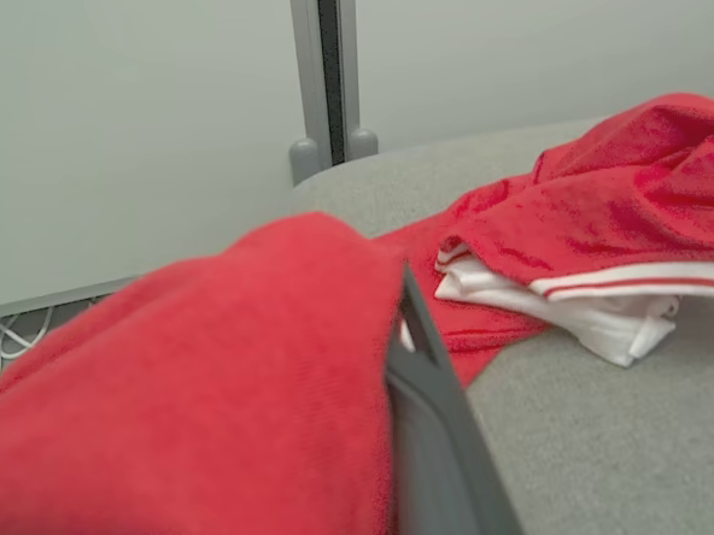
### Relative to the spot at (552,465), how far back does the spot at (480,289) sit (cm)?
5.3 centimeters more distance.

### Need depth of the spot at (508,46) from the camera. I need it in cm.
Approximately 74.6 centimeters.

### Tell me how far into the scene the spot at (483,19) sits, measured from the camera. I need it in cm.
Estimated at 71.5 centimeters.

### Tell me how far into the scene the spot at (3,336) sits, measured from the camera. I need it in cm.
84.1 centimeters.

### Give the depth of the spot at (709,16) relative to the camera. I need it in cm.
Roughly 79.1 centimeters from the viewpoint.

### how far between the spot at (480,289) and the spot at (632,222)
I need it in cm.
Estimated: 8.0 centimeters.

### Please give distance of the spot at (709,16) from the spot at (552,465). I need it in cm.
approx 80.5 centimeters

